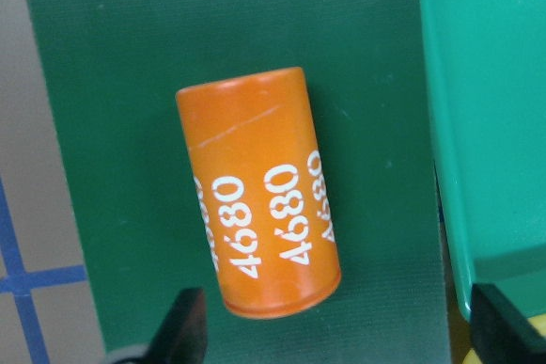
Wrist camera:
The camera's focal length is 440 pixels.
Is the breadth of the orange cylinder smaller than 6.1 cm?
yes
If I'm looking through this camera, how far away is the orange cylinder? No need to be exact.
approx. 13 cm
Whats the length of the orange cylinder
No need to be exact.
approx. 8 cm
